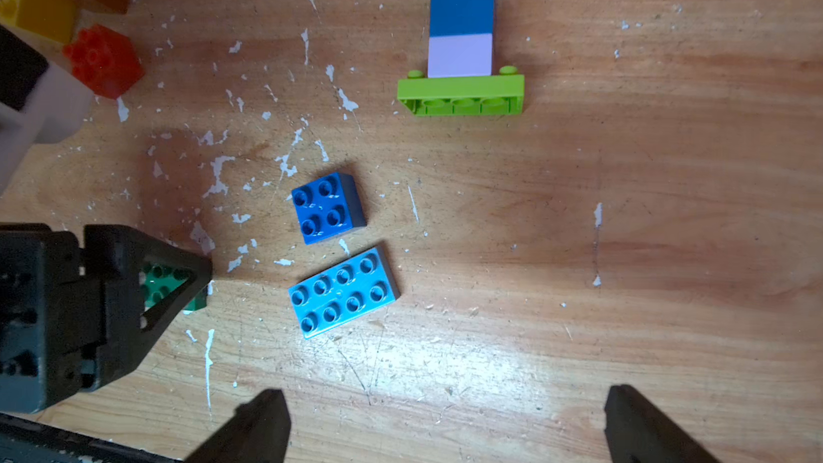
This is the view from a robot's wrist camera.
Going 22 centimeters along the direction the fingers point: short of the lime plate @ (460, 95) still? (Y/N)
N
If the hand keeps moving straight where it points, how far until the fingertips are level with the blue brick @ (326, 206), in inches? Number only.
4.4
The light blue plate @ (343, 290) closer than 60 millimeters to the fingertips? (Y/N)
N
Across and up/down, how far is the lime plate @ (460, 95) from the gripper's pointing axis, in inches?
right: 0.2 / up: 2.4
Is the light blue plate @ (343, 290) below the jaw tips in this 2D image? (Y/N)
N
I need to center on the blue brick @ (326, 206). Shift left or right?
left
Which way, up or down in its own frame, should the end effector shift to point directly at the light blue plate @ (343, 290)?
down
